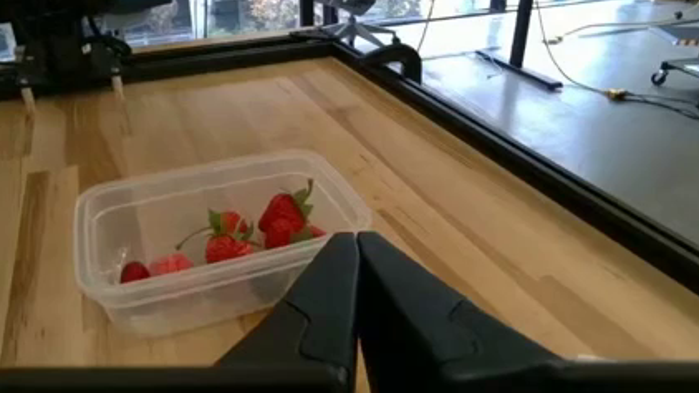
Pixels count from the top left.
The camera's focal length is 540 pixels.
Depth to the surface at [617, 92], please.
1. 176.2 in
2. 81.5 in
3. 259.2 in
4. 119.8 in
4

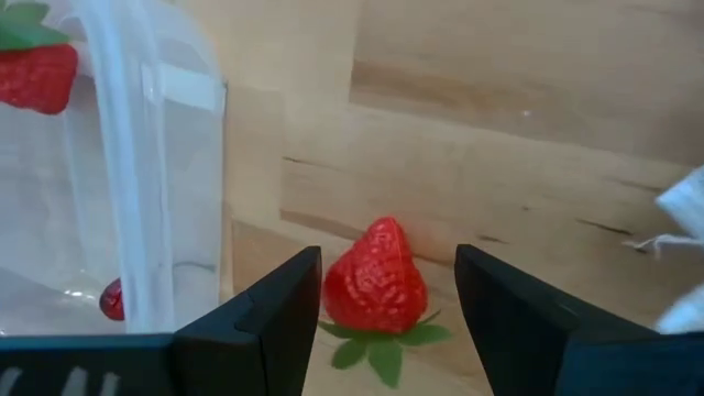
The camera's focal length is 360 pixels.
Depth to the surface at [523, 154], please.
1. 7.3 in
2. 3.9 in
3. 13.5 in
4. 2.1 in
2

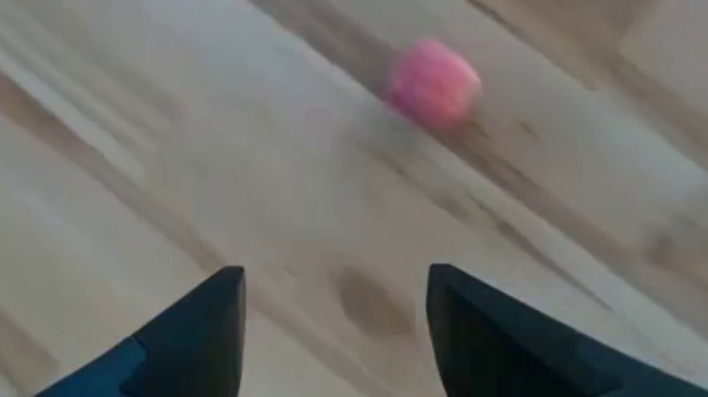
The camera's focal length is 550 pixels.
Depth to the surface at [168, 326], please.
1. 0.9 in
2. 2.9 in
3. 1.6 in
2

